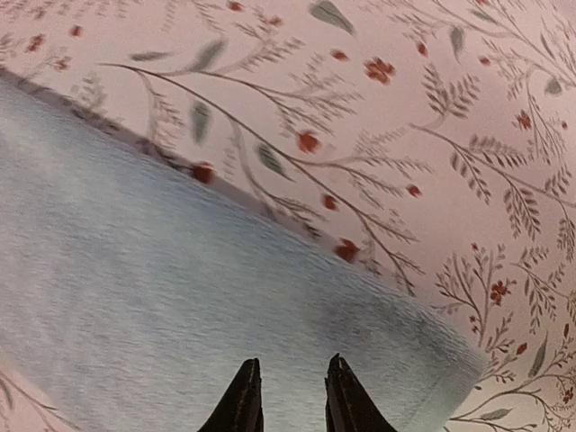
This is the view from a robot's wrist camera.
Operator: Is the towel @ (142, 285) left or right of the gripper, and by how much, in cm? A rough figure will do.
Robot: Probably 7 cm to the left.
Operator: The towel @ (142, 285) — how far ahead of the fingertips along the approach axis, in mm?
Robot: Estimated 45 mm.
